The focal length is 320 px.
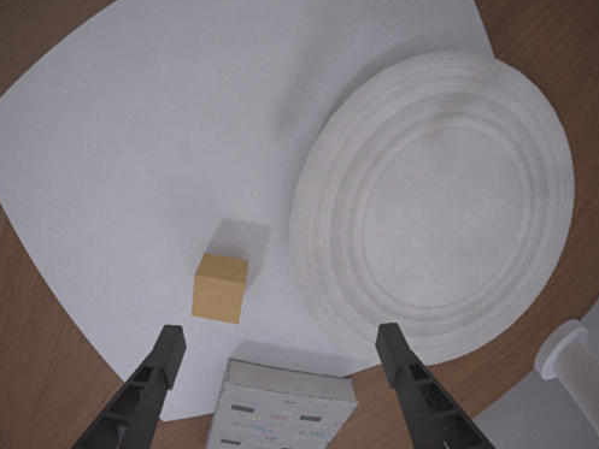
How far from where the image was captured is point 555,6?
0.175 meters

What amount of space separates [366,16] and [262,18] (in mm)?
69

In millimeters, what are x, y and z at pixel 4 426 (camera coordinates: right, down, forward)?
(-541, 372, 317)

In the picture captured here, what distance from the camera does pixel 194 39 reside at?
17.5cm

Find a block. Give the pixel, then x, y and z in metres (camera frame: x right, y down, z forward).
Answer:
[219, 288], at (-0.052, 0.041, 0.200)

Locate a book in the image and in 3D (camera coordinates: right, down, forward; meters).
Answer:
(274,420), at (-0.021, 0.182, 0.257)

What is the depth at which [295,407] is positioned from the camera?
9.91 inches

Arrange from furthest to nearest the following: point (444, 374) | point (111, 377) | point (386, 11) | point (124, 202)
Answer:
1. point (444, 374)
2. point (111, 377)
3. point (124, 202)
4. point (386, 11)

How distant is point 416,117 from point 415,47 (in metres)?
0.051

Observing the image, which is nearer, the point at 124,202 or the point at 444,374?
the point at 124,202

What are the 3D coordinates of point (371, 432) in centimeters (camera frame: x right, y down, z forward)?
(9.3, 25.5, 32.9)

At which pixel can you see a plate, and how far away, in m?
[432, 206], 0.224 m

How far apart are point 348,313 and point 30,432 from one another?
57.3cm

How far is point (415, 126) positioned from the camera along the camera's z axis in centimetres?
20.0

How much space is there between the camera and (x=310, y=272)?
0.714 ft

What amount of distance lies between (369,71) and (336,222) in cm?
10.4

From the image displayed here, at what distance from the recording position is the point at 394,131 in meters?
0.199

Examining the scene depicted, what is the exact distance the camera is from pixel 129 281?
0.230m

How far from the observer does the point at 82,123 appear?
18.4cm

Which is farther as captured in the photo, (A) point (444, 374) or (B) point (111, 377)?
(A) point (444, 374)
